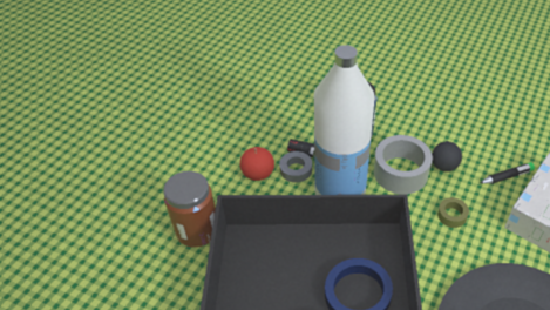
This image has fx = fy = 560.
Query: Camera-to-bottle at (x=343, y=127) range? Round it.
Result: 0.79m
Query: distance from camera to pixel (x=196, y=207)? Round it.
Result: 0.86m
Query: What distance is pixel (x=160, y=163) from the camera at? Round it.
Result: 1.06m
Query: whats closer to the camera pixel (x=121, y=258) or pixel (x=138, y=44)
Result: pixel (x=121, y=258)
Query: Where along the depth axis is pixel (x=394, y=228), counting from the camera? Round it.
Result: 0.92m
